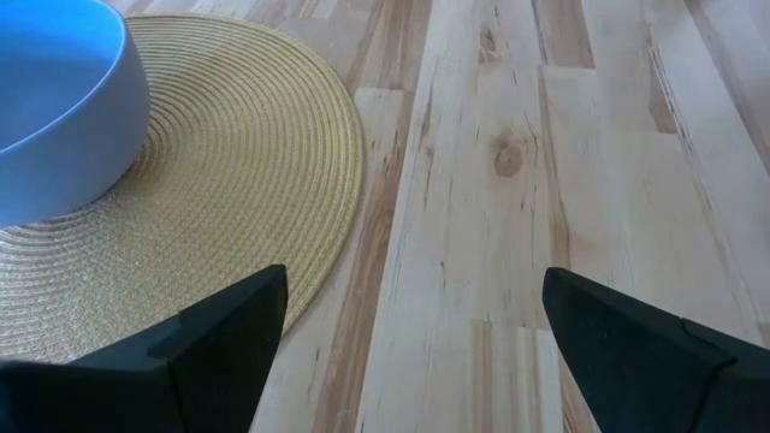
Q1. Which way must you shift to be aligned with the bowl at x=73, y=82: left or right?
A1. Easy: left.

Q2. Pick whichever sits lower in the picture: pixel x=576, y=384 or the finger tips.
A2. Pixel x=576, y=384 is lower in the picture.

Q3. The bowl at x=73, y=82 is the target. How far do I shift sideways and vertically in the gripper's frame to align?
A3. Move the gripper 21.8 cm to the left and 5.4 cm up.

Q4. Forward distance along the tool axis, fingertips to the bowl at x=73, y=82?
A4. About 17.3 cm along the axis.

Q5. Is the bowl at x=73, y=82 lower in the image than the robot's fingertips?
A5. No.

